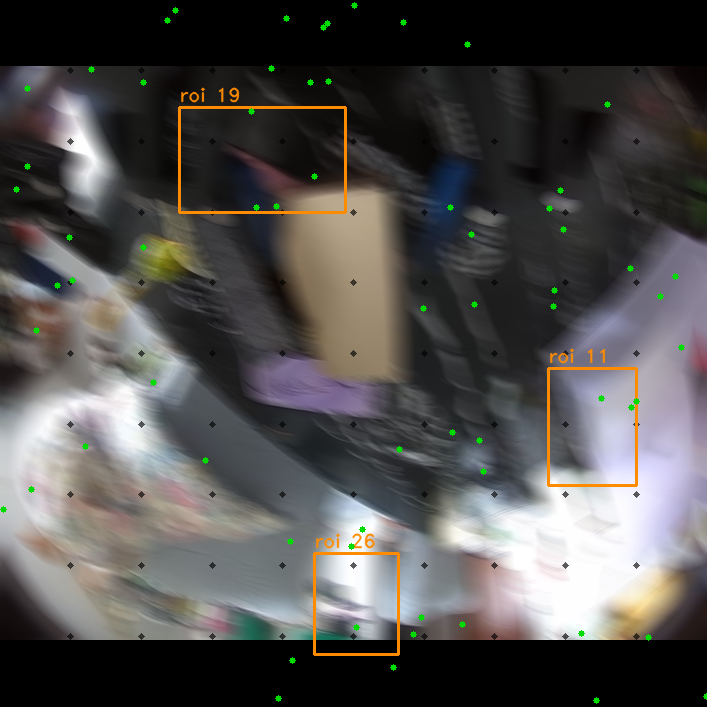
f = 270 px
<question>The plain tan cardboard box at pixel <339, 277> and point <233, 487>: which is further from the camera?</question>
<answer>Point <233, 487>, I'd say.</answer>
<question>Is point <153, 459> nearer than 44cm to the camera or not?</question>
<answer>yes</answer>
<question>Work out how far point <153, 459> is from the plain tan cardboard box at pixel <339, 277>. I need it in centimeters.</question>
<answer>27.2cm or so.</answer>
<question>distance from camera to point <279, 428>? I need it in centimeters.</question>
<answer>Looks like 23.5cm.</answer>
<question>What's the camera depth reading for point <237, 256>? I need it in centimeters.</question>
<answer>Maybe 11.3cm.</answer>
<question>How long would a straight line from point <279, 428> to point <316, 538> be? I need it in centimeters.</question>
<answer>About 33.5cm apart.</answer>
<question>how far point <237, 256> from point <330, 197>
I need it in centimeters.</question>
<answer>Roughly 5.4cm.</answer>
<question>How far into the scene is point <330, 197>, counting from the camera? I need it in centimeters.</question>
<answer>I'd estimate 8.6cm.</answer>
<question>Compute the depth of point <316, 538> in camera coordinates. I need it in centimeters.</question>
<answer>I'd say 40.5cm.</answer>
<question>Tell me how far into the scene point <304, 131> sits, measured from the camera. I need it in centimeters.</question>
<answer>I'd estimate 11.1cm.</answer>
